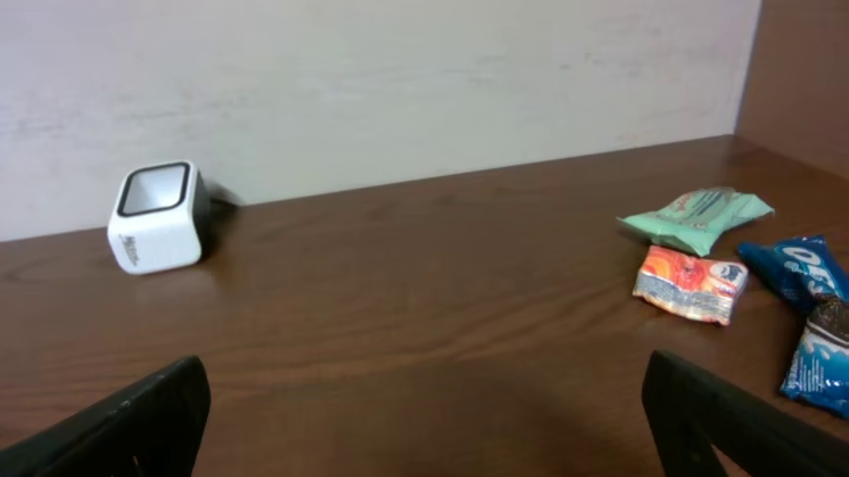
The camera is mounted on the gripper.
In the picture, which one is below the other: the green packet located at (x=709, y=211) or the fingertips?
The fingertips.
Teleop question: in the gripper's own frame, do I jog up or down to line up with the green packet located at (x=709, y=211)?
Down.
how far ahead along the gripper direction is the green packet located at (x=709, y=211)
Roughly 12.1 in.
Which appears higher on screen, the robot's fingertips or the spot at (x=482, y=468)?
The robot's fingertips.
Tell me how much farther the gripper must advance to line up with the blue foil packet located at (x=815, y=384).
Roughly 5.2 in.
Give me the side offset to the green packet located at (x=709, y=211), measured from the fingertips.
Right: 10.6 in.
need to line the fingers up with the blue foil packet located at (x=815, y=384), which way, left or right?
Right.
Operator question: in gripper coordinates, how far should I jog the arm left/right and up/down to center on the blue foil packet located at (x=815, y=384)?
Right: 9.6 in, then down: 4.8 in.
